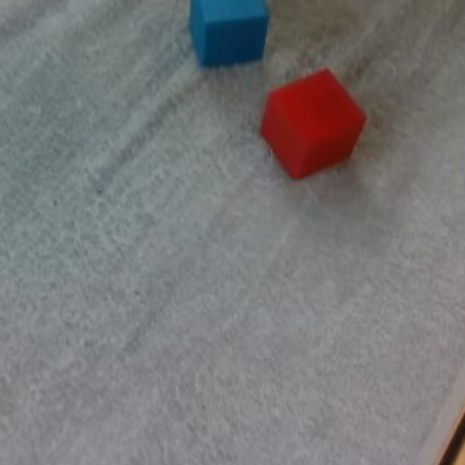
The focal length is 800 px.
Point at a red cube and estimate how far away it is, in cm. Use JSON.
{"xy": [312, 125], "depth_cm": 41.2}
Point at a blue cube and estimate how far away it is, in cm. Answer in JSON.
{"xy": [228, 12], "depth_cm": 45.6}
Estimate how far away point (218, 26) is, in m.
0.46
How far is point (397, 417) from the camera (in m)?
0.36
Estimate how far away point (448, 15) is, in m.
0.50
